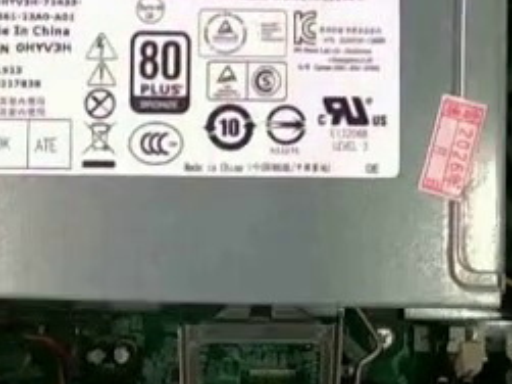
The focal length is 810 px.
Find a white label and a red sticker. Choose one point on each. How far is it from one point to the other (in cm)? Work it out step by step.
White label: pixel (70, 33), depth: about 11.9 cm
Red sticker: pixel (449, 160), depth: about 12.0 cm
Difference in the image plane: about 5.9 cm
Depth difference = 12.0 - 11.9 = 0.1 cm
Distance = sqrt(difference in the image plane^2 + depth difference^2) = sqrt(5.9^2 + 0.1^2) = 5.9 cm
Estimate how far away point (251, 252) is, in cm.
11.9
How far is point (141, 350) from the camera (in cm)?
26.0
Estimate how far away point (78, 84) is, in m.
0.119
